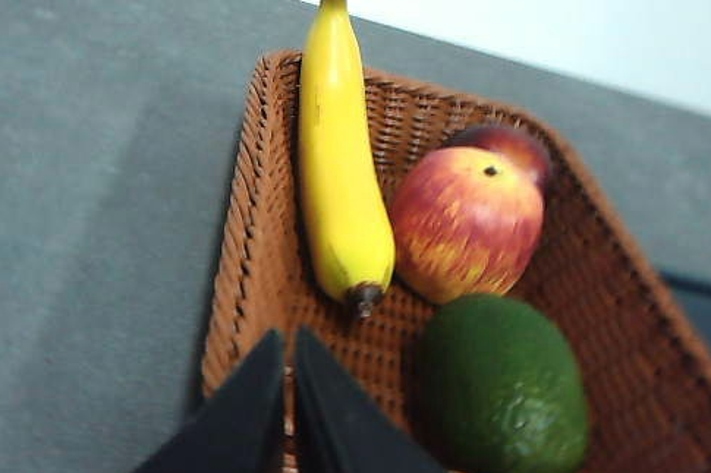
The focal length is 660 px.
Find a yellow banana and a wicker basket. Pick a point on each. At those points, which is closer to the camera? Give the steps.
Yellow banana: pixel (340, 160), depth ≈ 32.6 cm
Wicker basket: pixel (251, 204), depth ≈ 26.3 cm
Compare the depths: 26.3 < 32.6
Answer: wicker basket
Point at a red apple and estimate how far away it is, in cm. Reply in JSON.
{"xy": [468, 220], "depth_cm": 29.3}
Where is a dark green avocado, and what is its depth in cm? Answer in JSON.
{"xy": [502, 387], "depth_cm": 22.3}
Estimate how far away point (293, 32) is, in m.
0.627
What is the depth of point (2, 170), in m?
0.336
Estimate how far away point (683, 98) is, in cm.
76.2
